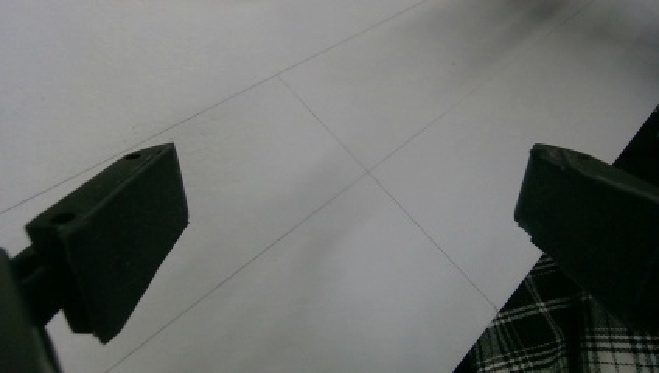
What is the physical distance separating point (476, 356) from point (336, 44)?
247 mm

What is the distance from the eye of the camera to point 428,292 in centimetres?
18.4

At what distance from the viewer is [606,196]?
0.065 m

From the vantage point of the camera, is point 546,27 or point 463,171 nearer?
point 463,171

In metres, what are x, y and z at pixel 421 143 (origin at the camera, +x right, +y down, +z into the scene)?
(0.062, -0.029, 0.227)

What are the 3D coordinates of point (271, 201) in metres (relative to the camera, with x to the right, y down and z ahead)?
(-0.033, 0.008, 0.190)

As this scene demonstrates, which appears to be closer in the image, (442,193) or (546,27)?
(442,193)

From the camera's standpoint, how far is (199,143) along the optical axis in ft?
0.647

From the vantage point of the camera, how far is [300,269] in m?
0.176

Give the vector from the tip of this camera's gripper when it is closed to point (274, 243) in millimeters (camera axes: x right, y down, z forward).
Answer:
(-34, 35, 72)

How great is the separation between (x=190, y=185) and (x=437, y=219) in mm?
144

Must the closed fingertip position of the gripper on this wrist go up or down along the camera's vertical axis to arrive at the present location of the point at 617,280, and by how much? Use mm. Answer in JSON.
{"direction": "down", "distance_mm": 23}

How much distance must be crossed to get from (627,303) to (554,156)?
33mm

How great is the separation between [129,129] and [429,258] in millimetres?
187

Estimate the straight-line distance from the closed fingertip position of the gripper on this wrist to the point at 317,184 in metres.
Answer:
0.093

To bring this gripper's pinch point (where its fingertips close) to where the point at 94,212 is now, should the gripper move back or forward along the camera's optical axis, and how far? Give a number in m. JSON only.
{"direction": "back", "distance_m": 0.049}

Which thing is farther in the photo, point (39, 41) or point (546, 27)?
point (546, 27)

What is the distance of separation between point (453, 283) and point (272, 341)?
0.102 metres

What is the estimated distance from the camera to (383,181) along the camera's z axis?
20.9cm

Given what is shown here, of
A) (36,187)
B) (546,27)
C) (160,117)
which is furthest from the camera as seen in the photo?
(546,27)

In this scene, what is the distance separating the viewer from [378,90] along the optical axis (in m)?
0.240

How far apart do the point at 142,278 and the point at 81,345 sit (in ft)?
0.363

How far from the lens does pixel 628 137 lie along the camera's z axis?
0.268m

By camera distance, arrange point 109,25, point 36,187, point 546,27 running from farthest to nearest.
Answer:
point 546,27 → point 109,25 → point 36,187

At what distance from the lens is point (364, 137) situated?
220 millimetres

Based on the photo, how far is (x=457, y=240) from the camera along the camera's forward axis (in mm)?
201

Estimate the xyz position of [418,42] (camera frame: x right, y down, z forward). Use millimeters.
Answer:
(72, -116, 270)
